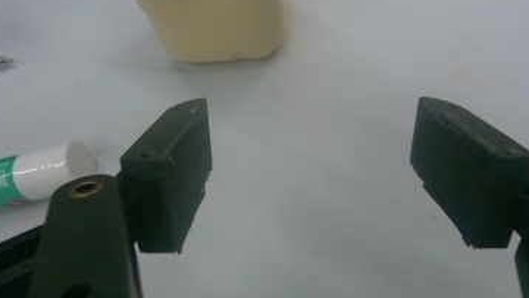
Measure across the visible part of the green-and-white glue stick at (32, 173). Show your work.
Actual span ≈ 2.3 cm
Edges: (28, 153), (39, 199)
Span in the image = √((39 - 28)² + (199 - 153)²) = 47 px
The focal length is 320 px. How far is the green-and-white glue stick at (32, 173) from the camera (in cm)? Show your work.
Depth = focal length × actual span / span in the image = 320 × 2.3 / 47 = 15.7 cm
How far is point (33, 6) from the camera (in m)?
0.27
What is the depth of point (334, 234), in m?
0.15
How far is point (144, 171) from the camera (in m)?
0.07
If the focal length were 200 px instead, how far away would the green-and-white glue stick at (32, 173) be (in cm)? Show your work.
Depth = focal length × actual span / span in the image = 200 × 2.3 / 47 = 9.8 cm
